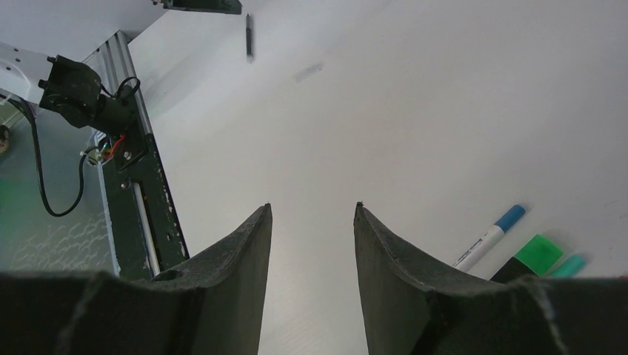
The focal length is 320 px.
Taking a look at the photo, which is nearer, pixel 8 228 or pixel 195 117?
pixel 195 117

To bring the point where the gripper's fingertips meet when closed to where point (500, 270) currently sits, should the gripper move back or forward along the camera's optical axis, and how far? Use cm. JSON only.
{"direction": "forward", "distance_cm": 15.5}

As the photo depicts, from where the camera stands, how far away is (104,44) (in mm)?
770

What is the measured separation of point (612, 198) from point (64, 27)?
101.1 cm

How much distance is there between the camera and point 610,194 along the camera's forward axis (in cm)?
29.9

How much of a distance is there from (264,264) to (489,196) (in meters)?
0.298

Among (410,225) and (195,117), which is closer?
(410,225)

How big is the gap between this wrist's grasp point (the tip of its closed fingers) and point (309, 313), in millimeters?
258

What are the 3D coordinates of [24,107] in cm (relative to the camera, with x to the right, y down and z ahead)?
(-71.8, -17.2, 77.5)

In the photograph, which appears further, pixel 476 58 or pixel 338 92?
pixel 338 92

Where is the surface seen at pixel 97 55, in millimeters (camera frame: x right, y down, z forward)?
(-532, -298, 766)

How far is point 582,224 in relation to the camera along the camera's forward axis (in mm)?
299

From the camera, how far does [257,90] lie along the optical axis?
523 millimetres

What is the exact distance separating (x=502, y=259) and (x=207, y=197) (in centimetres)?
39.2

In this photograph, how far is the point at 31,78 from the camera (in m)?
0.462

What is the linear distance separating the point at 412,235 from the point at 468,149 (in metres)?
0.119

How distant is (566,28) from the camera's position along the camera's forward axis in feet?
1.210

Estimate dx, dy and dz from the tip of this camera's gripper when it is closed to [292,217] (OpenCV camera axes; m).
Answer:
(-0.029, 0.035, 0.268)

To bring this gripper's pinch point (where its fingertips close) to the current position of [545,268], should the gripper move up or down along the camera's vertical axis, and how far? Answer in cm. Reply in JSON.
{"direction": "down", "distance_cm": 6.6}

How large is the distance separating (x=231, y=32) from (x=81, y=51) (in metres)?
0.439

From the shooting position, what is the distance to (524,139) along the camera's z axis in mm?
344

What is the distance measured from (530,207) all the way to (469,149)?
8.6 centimetres

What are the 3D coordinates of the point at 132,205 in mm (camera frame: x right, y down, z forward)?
(-309, 48, 531)

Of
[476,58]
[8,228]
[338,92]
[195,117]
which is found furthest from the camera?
[8,228]

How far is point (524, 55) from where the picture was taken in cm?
37.6

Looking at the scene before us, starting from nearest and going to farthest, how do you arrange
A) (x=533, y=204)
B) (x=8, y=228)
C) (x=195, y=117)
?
(x=533, y=204) → (x=195, y=117) → (x=8, y=228)

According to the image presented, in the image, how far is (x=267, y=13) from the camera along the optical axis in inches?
22.95
